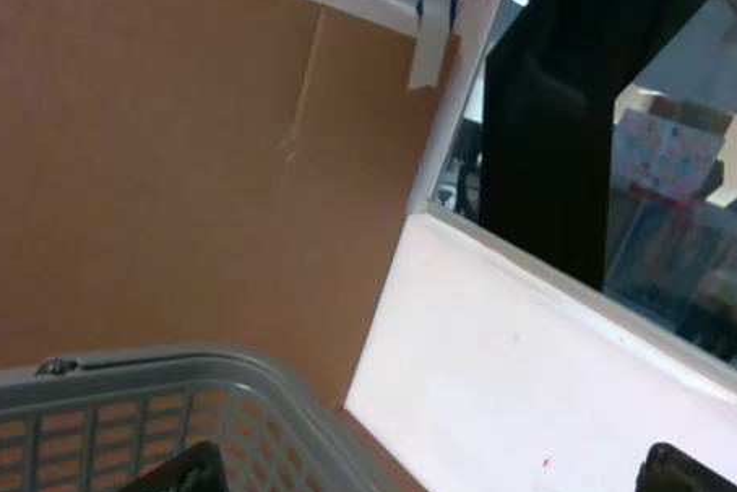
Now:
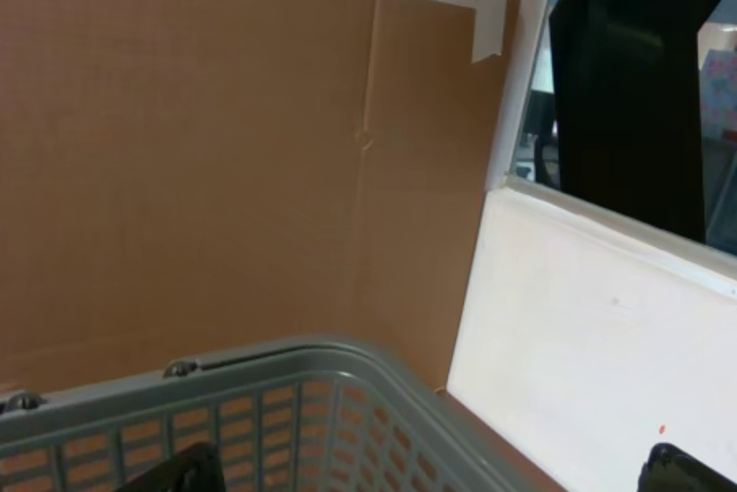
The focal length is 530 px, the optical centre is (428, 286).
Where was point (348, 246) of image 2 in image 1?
[260, 252]
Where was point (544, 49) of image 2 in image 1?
[478, 83]
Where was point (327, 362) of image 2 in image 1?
[222, 372]
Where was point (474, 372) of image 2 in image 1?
[374, 393]
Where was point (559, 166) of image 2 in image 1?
[479, 194]
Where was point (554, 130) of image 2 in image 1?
[479, 159]
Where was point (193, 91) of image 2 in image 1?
[113, 72]
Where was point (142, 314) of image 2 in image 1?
[19, 299]
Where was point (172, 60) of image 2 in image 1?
[93, 36]
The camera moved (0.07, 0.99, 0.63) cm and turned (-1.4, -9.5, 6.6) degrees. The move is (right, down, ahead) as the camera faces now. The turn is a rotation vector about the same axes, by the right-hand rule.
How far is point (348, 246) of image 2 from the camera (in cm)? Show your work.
Match in image 1: (260, 252)
Lens distortion: small
Corrected for the turn = (260, 252) rotated by (1.4, 9.5, -6.6) degrees = (349, 254)
Shift in y = 254 - 246 = 8 px, too small to triangulate
Depth by eye ≈ 65.1 cm
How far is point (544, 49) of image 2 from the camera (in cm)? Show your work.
Match in image 1: (478, 83)
Lens distortion: small
Corrected for the turn = (478, 83) rotated by (1.4, 9.5, -6.6) degrees = (544, 53)
Shift in y = 53 - 49 = 4 px, too small to triangulate
Depth by eye ≈ 71.2 cm
